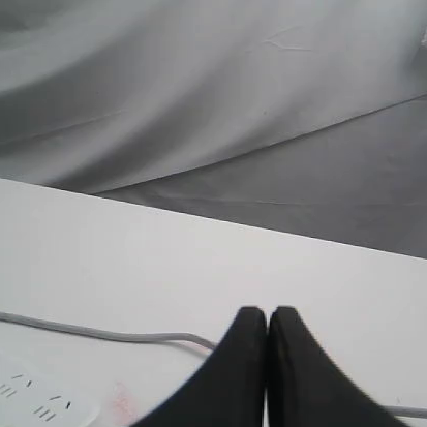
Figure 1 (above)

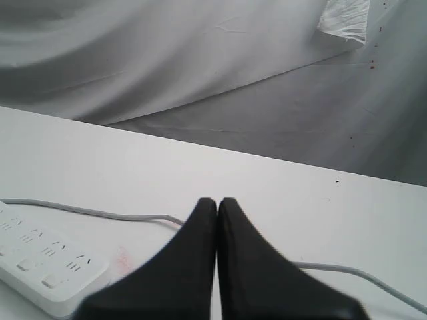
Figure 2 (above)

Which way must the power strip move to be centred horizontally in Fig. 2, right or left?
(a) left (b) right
b

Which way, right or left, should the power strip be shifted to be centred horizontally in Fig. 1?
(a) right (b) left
a

